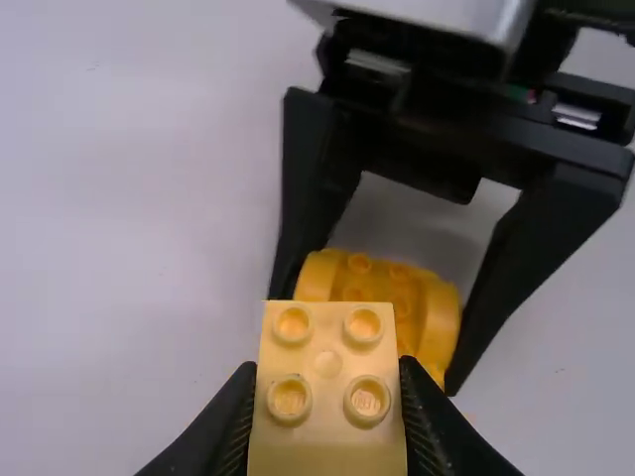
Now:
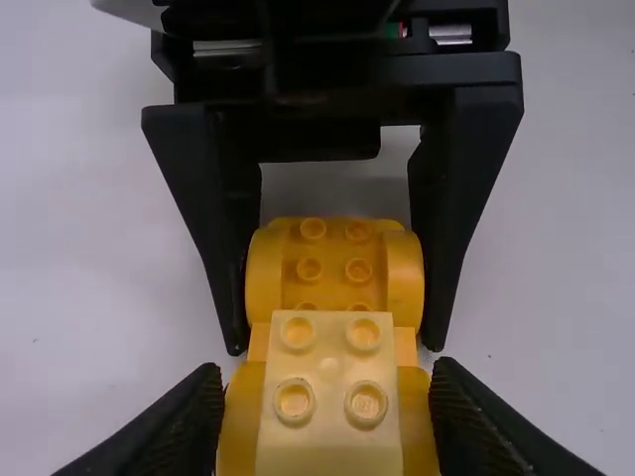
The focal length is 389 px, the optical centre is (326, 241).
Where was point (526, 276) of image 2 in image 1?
[587, 310]
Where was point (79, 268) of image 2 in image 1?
[197, 218]
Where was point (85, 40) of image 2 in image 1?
[214, 22]
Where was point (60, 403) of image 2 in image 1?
[175, 326]
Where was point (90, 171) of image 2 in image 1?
[211, 137]
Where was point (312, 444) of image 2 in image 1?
moved
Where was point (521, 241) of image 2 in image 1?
[586, 279]
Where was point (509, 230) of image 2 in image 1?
[576, 267]
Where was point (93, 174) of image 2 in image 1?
[214, 141]
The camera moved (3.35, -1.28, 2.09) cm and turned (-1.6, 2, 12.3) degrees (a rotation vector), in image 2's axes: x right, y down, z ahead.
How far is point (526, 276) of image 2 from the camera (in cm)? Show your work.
Match in image 1: (587, 310)
Lens distortion: small
Corrected for the turn = (587, 310) rotated by (1.6, -2, -12.3) degrees = (574, 243)
Disparity in x = 574 - 526 = 48 px
Pixels from centre = 574 - 326 = 248 px
Depth = (focal length * move right - pixels from centre * move ahead) / disparity = (389 * 3.35 - 248 * 2.09) / 48 = (1303.15 - 518.32) / 48 = 784.83 / 48 = 16.4 cm
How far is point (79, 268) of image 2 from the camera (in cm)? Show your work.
Match in image 1: (197, 218)
Lens distortion: small
Corrected for the turn = (197, 218) rotated by (1.6, -2, -12.3) degrees = (179, 237)
Disparity in x = 179 - 79 = 100 px
Pixels from centre = 179 - 326 = -147 px
Depth = (focal length * move right - pixels from centre * move ahead) / disparity = (389 * 3.35 - (-147) * 2.09) / 100 = (1303.15 - (-307.23)) / 100 = 1610.38 / 100 = 16.1 cm
